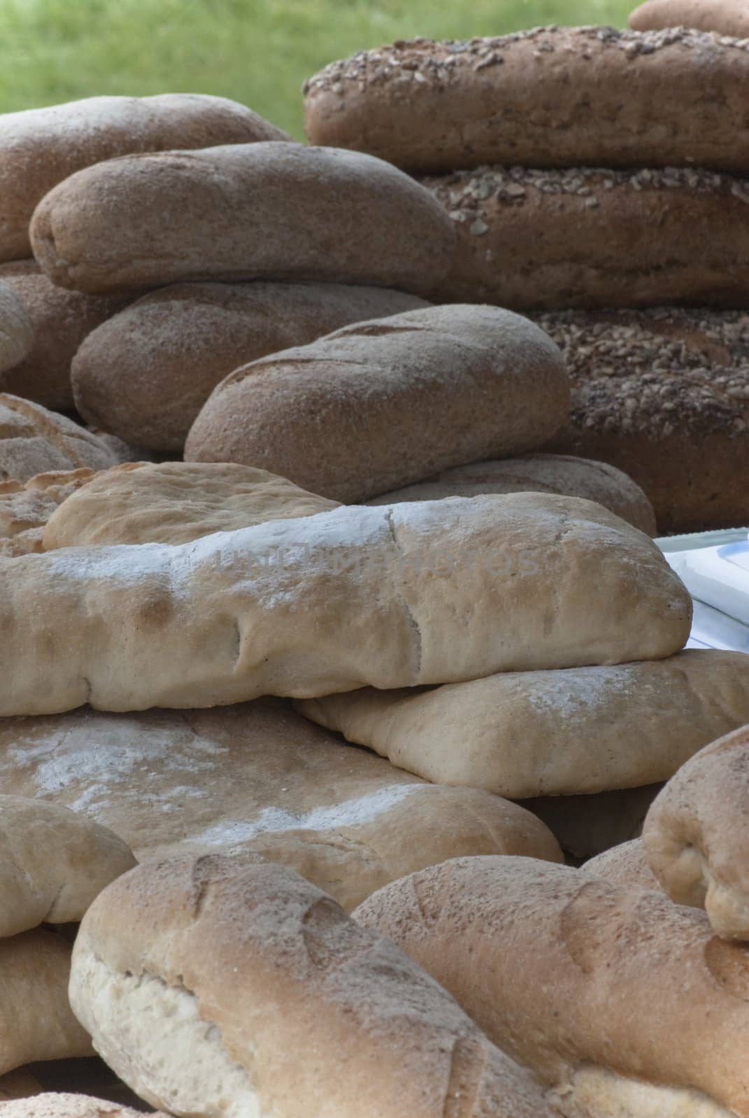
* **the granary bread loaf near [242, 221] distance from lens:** 1.38 meters
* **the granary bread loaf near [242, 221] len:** 0.29 meters
